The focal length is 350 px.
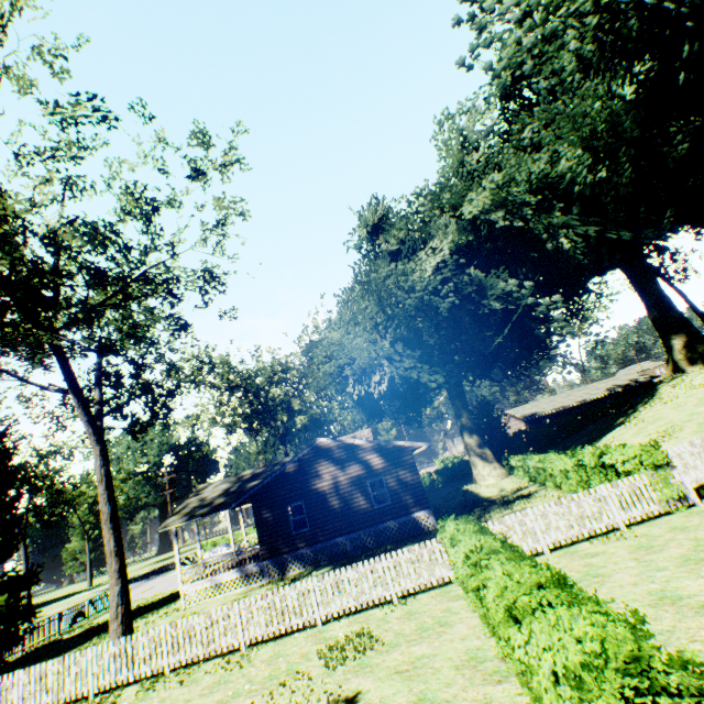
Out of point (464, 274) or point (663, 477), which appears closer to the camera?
point (663, 477)

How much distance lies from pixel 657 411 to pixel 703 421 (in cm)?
599

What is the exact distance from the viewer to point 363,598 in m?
11.2

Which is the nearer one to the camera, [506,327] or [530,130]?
[506,327]

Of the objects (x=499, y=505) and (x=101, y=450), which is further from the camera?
(x=499, y=505)

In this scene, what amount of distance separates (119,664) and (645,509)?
17493mm

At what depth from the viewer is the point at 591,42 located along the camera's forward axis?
27.5 ft

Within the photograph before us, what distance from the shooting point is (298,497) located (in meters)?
21.2

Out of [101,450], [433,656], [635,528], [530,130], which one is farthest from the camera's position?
[530,130]

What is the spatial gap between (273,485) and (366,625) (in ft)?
41.2

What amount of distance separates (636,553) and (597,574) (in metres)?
1.44

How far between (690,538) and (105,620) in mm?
31848

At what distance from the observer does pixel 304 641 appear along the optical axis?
10352 mm

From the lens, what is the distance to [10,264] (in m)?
11.5

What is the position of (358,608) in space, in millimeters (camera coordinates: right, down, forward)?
(191, 8106, 11109)

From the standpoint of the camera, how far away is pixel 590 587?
8297 millimetres

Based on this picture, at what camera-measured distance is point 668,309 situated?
87.8 ft

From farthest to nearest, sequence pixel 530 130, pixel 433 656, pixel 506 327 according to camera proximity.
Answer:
pixel 530 130 > pixel 506 327 > pixel 433 656

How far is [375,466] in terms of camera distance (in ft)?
69.9

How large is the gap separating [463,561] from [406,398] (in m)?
21.9

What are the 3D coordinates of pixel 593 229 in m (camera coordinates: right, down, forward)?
(15.94, -8.10, 23.23)

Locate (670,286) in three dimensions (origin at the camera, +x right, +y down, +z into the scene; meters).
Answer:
(34.01, -6.99, 37.59)

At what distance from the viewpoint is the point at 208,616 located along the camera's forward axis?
1145 cm
